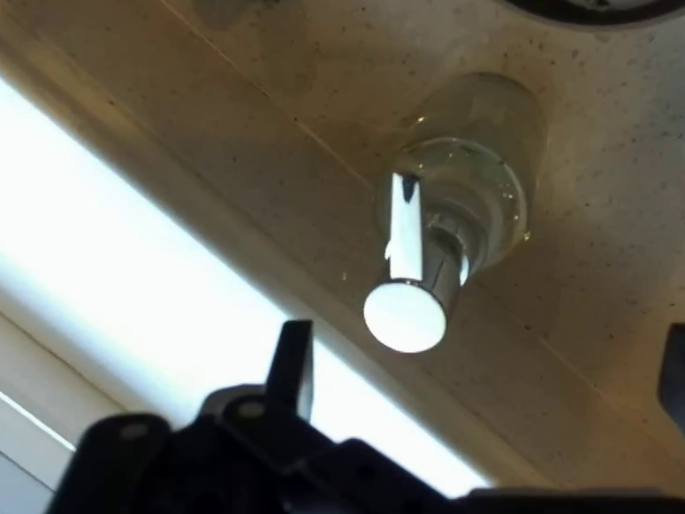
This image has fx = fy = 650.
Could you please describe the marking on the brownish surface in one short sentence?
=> The surface is scattered with small dark specks.
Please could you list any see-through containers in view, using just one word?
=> Bottle
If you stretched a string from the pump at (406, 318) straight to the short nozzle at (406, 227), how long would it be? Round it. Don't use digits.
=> Three centimetres
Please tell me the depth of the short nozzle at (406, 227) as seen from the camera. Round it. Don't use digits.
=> Twenty centimetres
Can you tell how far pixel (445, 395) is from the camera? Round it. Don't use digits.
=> Thirty-two centimetres
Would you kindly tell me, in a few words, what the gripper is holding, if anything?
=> Nothing at the moment
